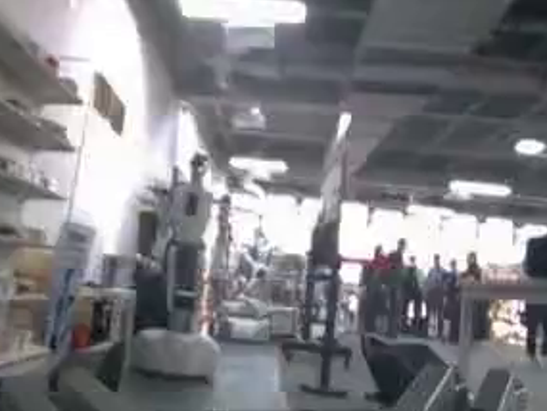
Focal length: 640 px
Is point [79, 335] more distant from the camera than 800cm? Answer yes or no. No
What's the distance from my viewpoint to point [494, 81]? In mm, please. Roughly 7210mm
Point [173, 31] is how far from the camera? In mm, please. Roughly 7378mm
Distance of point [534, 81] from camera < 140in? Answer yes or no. No
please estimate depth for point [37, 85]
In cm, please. Roughly 365.6cm
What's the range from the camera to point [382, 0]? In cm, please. Roughly 570.4cm
